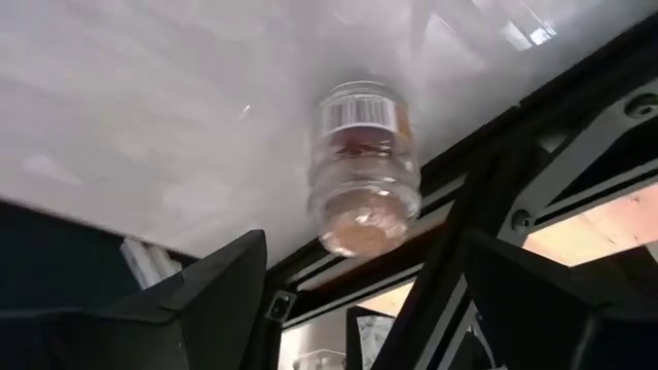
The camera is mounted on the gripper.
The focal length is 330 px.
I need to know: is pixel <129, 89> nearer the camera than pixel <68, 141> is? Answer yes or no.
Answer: yes
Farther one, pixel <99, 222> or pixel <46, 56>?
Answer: pixel <99, 222>
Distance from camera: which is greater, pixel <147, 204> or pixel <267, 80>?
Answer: pixel <147, 204>
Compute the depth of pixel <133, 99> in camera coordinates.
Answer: 14.5 cm
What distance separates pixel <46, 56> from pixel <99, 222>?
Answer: 13.3 cm
